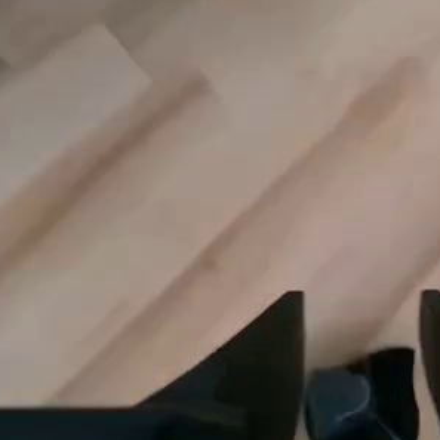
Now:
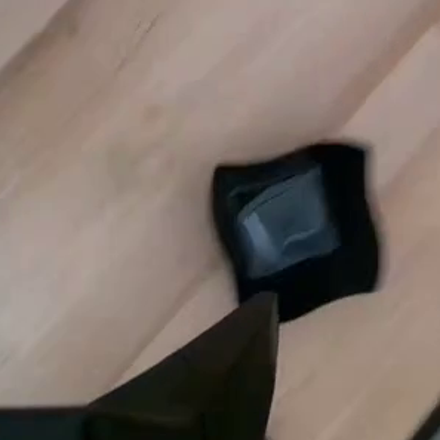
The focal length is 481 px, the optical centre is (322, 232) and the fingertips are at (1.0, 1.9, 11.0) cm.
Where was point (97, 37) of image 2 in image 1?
[229, 269]
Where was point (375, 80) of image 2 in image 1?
[416, 282]
